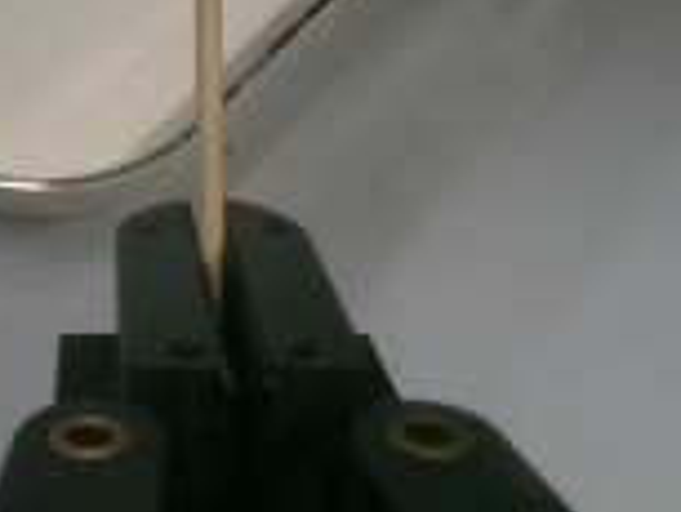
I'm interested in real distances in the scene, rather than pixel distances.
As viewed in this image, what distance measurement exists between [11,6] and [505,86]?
9.6 cm

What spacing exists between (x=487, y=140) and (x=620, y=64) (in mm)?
37

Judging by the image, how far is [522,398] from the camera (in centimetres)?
15.9

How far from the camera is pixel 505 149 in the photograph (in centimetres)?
18.8

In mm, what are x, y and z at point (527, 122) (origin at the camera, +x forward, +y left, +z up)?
(193, -33, 25)

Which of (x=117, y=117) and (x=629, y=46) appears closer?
(x=117, y=117)

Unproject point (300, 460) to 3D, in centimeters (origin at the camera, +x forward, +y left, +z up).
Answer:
(7.8, 0.3, -1.6)

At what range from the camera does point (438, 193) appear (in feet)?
0.585

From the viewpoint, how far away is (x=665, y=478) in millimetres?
158

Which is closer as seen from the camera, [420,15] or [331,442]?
[331,442]

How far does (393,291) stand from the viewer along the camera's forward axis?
165 millimetres

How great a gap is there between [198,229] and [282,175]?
7.4 cm

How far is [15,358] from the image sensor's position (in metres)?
0.140

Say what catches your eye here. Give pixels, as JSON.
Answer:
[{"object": "skewer", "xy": [211, 95]}]

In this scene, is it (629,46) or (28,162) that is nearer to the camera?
(28,162)

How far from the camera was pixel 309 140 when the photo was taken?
7.00 inches

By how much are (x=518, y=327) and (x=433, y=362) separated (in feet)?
0.054

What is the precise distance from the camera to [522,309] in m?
0.169
